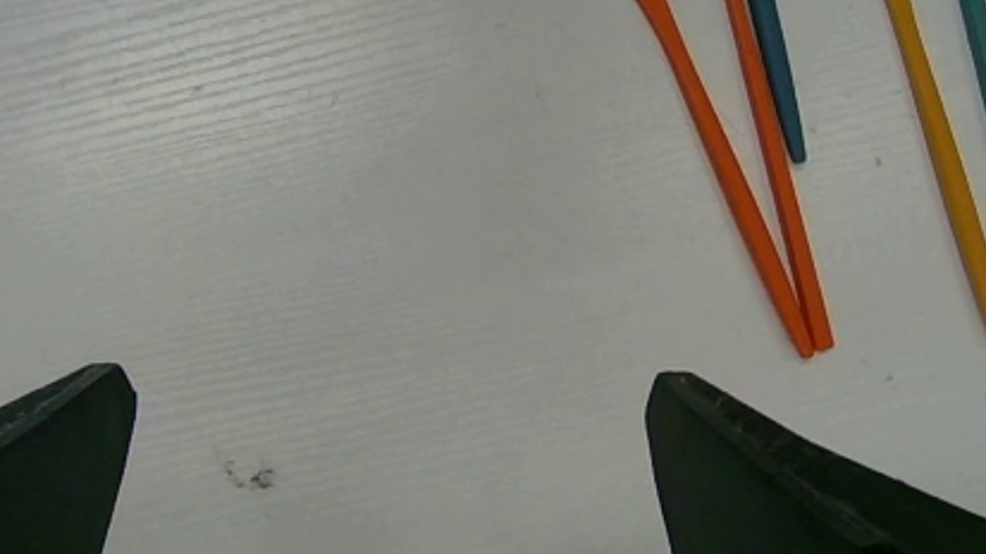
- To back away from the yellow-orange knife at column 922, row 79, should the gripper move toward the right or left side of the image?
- Left
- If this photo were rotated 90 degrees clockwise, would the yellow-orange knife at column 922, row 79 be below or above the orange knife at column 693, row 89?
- Below
